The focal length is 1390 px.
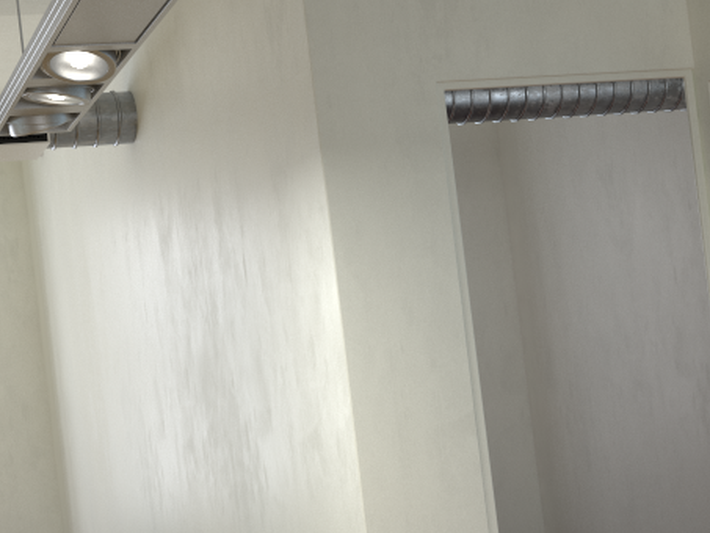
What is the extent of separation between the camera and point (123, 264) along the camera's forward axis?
8.99 meters

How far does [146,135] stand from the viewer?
8.19 metres

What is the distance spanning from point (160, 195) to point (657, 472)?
5739mm

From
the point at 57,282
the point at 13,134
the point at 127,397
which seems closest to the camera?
the point at 13,134

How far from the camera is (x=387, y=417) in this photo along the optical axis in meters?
5.68

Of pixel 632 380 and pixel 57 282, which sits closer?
pixel 57 282

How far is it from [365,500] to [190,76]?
2.72 meters

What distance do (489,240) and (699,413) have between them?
3168 millimetres

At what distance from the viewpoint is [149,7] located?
3.85 m

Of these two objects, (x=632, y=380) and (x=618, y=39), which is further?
(x=632, y=380)

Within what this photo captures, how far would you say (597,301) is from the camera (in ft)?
41.3

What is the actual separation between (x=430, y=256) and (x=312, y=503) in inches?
47.8

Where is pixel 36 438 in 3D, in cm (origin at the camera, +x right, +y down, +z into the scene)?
(-278, 150, 1190)

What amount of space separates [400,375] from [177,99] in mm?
2527

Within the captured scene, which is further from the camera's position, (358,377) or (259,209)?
(259,209)

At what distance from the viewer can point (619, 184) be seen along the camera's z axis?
1219 cm

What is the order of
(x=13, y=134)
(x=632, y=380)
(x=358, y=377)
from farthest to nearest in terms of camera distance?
(x=632, y=380), (x=358, y=377), (x=13, y=134)

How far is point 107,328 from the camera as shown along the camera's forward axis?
9579mm

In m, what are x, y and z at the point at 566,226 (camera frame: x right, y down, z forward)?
(1.87, -0.34, 12.98)

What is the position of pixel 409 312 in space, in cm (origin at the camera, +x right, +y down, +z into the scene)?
(22, 19, 578)

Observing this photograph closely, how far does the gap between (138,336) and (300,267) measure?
2989 millimetres

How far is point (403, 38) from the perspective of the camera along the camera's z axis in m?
5.93

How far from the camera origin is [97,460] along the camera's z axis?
33.6ft
